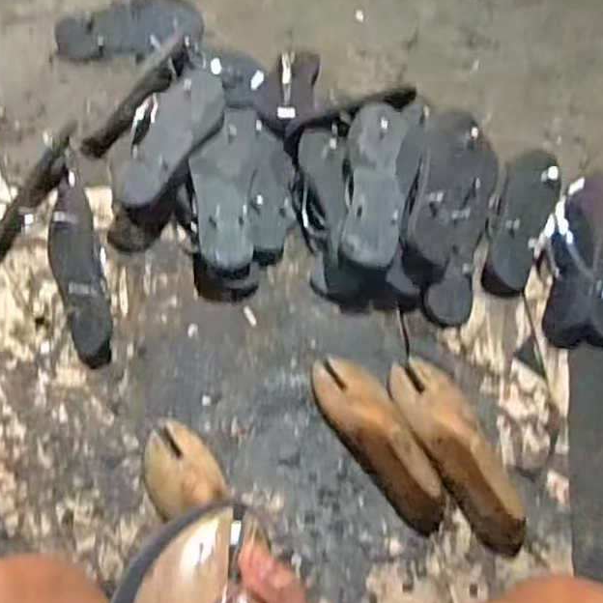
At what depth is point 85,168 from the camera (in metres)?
1.054

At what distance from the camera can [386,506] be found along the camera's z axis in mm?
810

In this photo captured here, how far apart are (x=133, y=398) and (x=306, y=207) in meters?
0.355

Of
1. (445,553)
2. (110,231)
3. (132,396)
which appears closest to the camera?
(445,553)

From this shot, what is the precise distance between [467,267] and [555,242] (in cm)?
11.8

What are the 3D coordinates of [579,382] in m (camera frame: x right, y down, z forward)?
(0.352, 0.102, 0.887)

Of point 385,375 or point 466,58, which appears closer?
point 385,375

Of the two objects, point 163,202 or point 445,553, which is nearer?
point 445,553

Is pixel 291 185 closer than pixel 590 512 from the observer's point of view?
No

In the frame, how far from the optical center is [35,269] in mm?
957

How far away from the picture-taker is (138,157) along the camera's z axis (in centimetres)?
95.5

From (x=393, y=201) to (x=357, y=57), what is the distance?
1.364ft

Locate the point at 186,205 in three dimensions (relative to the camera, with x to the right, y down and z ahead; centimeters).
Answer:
(-16.1, -13.4, 97.7)

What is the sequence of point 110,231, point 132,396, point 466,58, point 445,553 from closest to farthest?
point 445,553
point 132,396
point 110,231
point 466,58

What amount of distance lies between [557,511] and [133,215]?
2.231ft

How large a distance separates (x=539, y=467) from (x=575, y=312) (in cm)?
20.8

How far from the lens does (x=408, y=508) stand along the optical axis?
31.02 inches

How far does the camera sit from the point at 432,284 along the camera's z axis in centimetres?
92.0

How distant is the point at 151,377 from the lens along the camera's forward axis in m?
0.886

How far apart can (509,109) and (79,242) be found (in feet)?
2.310

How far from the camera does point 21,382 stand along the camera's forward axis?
873 mm

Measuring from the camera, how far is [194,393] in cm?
87.0

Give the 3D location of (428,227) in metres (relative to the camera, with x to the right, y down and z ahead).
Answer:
(0.162, -0.094, 0.900)
